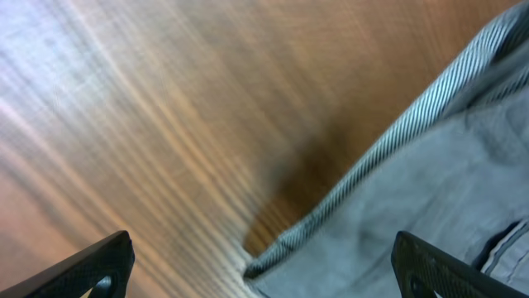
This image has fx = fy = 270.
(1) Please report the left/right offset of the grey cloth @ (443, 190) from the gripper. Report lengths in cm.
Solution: 11.9 cm to the right, more or less.
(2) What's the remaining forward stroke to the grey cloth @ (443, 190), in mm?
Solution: 76 mm along the approach axis.
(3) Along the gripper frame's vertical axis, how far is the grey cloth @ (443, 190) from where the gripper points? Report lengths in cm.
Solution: Go 3.0 cm down.
